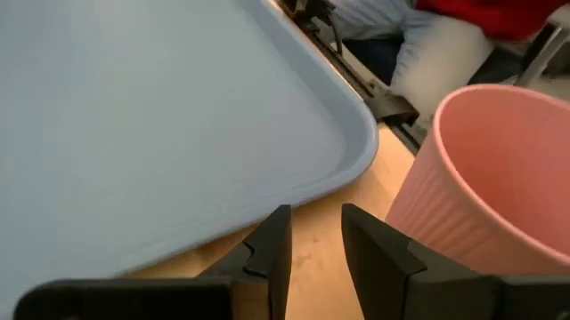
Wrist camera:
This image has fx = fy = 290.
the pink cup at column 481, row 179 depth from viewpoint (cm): 14.9
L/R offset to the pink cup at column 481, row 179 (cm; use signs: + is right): 9.1
